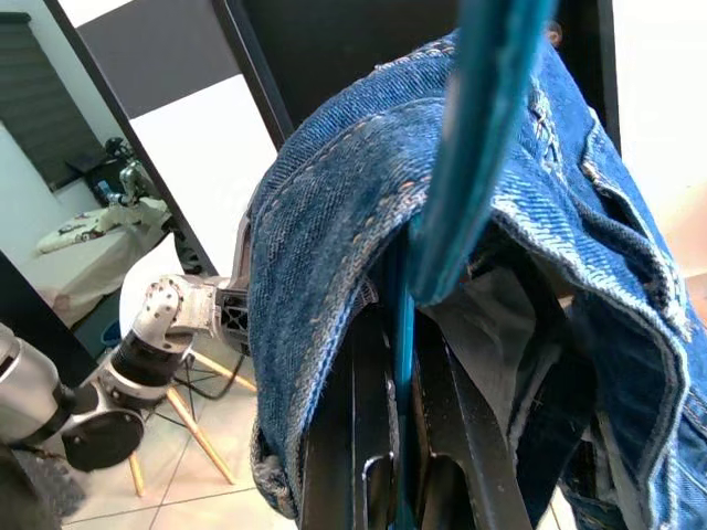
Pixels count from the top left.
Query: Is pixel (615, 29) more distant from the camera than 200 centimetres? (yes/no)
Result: no
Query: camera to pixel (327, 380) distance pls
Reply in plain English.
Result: Somewhere near 7.5 centimetres.
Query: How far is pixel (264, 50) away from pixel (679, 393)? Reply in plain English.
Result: My estimate is 106.6 centimetres.
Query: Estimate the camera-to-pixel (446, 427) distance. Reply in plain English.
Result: That's 6.7 centimetres.
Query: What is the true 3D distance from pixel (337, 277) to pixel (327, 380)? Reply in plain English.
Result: Approximately 1.7 centimetres.
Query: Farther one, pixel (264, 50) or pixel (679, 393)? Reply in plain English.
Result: I'd go with pixel (264, 50).
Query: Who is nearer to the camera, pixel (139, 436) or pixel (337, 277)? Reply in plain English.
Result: Should be pixel (337, 277).
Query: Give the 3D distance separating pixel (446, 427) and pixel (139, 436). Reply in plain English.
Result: I'd say 42.6 centimetres.
